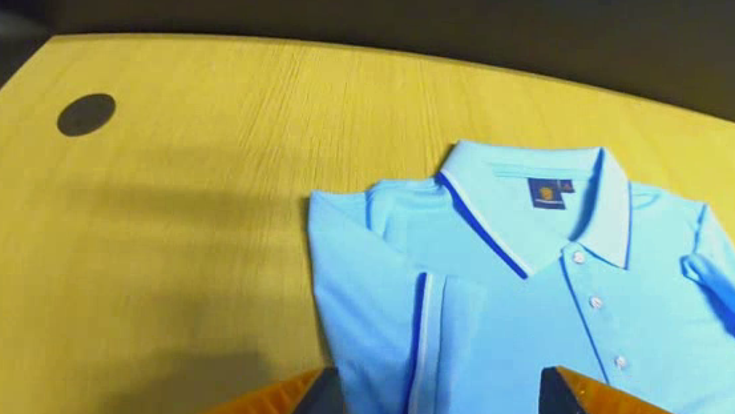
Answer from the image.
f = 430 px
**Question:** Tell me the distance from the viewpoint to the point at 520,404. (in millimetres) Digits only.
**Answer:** 207

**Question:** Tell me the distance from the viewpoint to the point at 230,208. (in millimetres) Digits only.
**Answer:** 280

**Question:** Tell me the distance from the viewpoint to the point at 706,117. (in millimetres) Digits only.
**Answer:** 469

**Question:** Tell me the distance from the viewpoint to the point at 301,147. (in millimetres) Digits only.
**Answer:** 324

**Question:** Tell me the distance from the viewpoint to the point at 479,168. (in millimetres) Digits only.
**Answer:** 315

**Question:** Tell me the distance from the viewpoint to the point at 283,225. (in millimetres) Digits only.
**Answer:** 276

